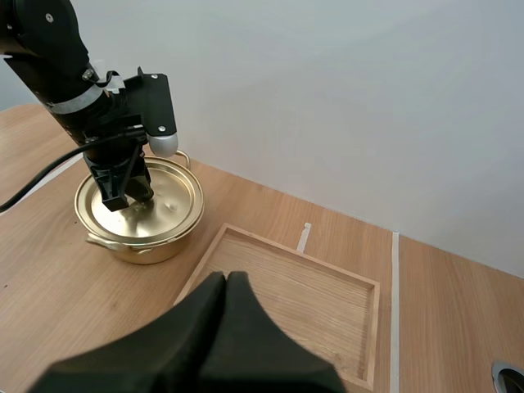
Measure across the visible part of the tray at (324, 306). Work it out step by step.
True size ~ 25.7 cm
Edge pixels: (203, 256), (375, 343)
Size in the image = sqrt((375 - 203)**2 + (343 - 256)**2) = 193 px
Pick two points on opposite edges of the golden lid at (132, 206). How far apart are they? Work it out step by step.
True size ~ 16.5 cm
Edge pixels: (83, 223), (200, 185)
Size in the image = sqrt((200 - 83)**2 + (223 - 185)**2) = 123 px
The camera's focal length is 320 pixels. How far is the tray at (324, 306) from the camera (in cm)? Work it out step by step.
Distance = focal length * true size / size in the image = 320 * 25.7 / 193 = 42.6 cm
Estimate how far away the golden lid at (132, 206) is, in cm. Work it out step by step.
Distance = focal length * true size / size in the image = 320 * 16.5 / 123 = 42.9 cm
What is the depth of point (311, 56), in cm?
44.9
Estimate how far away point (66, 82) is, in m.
0.27
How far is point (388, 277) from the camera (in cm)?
51.9
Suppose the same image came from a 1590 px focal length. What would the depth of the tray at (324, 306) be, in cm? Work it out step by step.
Distance = focal length * true size / size in the image = 1590 * 25.7 / 193 = 211.7 cm
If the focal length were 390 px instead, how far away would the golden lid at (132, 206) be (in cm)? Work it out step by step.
Distance = focal length * true size / size in the image = 390 * 16.5 / 123 = 52.3 cm
